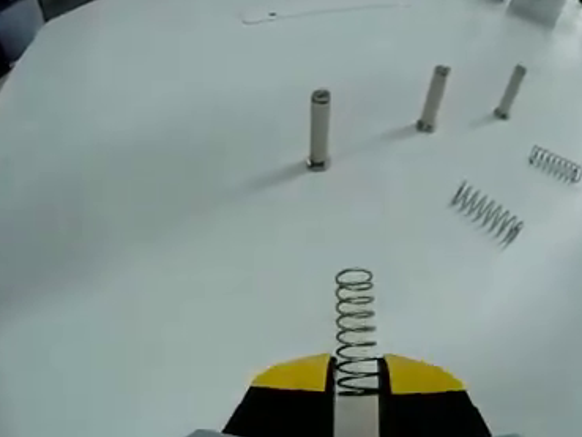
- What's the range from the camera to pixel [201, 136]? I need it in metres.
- Approximately 0.262 m.
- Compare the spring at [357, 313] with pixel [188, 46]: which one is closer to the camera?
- That's the spring at [357, 313].
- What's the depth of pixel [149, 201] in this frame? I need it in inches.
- About 8.8 in from the camera.
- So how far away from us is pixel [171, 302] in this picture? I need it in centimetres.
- 17.8 cm from the camera.
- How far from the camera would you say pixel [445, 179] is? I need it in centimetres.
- About 22.2 cm.
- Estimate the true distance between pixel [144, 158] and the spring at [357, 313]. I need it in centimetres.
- Close to 20.0 cm.
